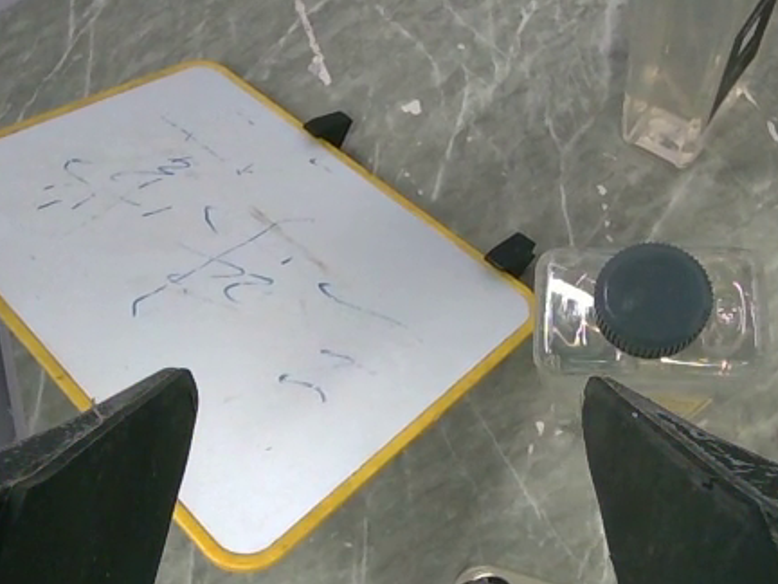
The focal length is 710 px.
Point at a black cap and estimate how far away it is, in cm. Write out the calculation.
Location: (652, 287)
Edges: (595, 301), (712, 301)
Span in pixels = 712 - 595 = 117 px
Physical span ≈ 3.5 cm
Distance from the camera = focal length · physical span / span in pixels = 710 · 3.5 / 117 = 21.2 cm
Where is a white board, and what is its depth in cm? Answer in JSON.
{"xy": [164, 224], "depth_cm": 37.7}
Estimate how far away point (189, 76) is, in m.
0.468
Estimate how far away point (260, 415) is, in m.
0.310
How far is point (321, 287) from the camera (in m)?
0.364
